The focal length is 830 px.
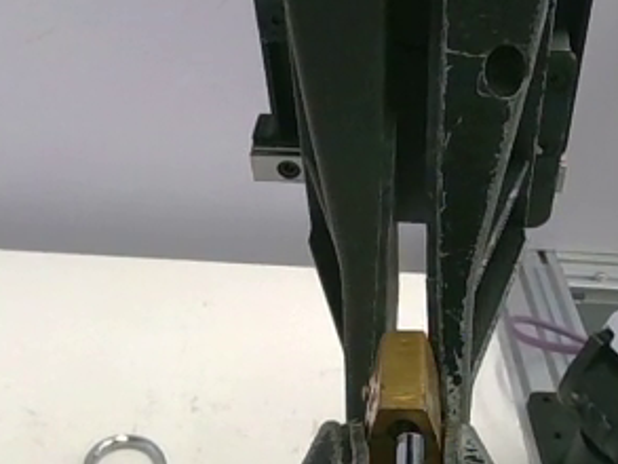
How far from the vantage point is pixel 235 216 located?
0.819 m

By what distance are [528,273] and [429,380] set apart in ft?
2.345

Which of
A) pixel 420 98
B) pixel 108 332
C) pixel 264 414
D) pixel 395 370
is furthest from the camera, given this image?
pixel 108 332

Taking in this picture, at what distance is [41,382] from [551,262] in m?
0.496

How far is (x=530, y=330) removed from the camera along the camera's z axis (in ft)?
2.440

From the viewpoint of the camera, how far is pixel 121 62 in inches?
28.75

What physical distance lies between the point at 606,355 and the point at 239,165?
0.396 m

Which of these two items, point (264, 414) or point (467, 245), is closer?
point (467, 245)

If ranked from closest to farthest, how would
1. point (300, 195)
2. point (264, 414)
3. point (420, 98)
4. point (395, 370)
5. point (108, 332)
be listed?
1. point (395, 370)
2. point (420, 98)
3. point (264, 414)
4. point (108, 332)
5. point (300, 195)

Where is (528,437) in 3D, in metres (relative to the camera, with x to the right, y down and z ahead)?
(0.177, 0.166, 0.642)

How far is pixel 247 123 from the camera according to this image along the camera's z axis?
763mm

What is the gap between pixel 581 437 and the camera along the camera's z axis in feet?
1.832

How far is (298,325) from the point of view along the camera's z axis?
725 millimetres

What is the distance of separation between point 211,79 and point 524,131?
580 mm

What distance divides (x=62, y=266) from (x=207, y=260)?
0.144 meters

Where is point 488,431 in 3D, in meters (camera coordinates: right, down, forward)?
(0.145, 0.160, 0.645)

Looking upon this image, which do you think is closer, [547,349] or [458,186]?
[458,186]

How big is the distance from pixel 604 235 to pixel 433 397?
0.768 meters

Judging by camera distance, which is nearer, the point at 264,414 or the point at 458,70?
the point at 458,70

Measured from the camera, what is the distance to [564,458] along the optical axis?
602 mm

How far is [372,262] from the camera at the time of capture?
157mm

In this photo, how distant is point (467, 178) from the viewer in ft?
0.501

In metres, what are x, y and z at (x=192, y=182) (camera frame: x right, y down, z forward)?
(-0.105, -0.044, 0.797)
